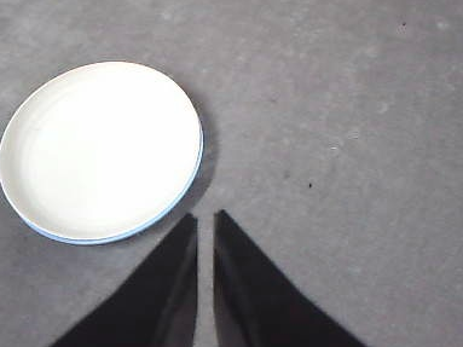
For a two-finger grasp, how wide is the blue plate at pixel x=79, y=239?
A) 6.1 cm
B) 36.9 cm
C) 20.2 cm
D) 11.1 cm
C) 20.2 cm
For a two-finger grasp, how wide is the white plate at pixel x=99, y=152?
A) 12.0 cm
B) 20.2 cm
B) 20.2 cm
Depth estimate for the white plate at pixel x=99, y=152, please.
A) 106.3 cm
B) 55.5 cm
B) 55.5 cm
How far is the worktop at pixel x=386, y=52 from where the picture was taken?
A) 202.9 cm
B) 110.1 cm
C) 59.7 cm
C) 59.7 cm
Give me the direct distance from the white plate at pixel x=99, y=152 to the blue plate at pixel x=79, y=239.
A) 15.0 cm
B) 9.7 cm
B) 9.7 cm
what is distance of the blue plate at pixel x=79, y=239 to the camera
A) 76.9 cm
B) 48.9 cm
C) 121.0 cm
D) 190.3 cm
B) 48.9 cm
